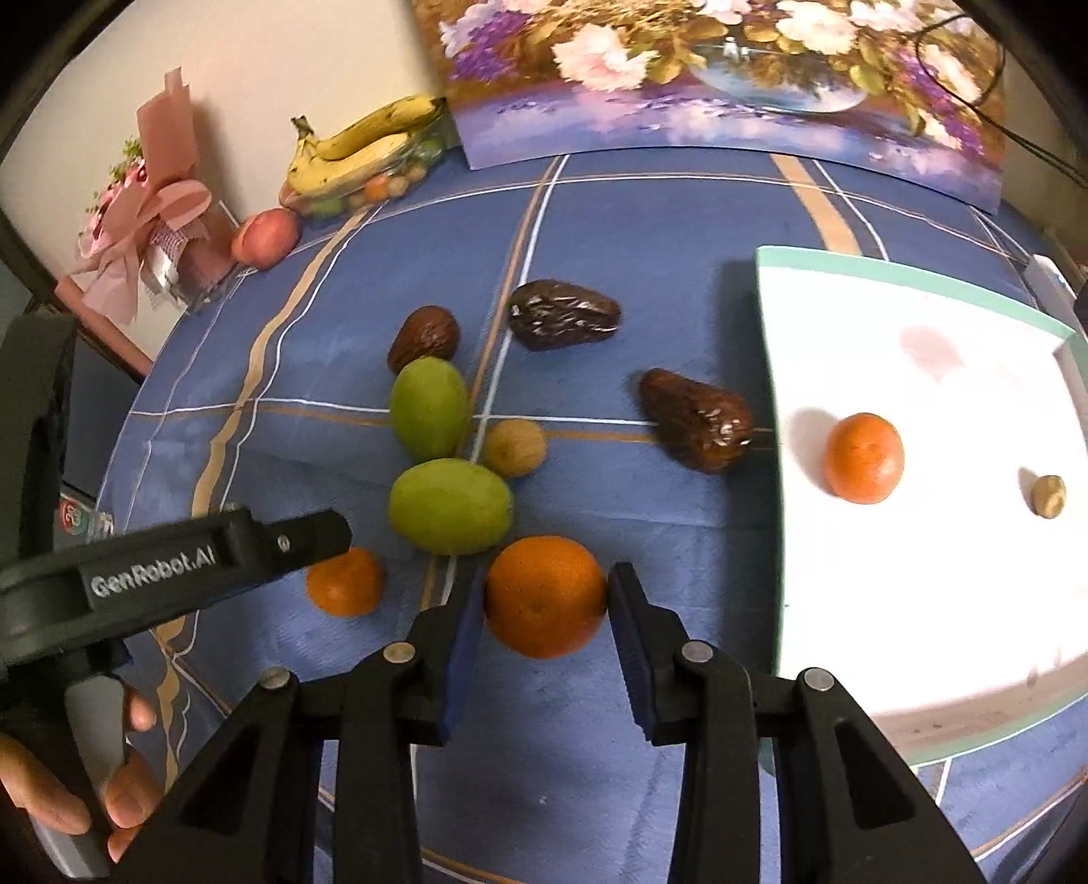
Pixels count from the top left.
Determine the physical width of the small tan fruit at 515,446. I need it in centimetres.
2.6 centimetres.
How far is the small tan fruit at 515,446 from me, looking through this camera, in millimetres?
167 millimetres.
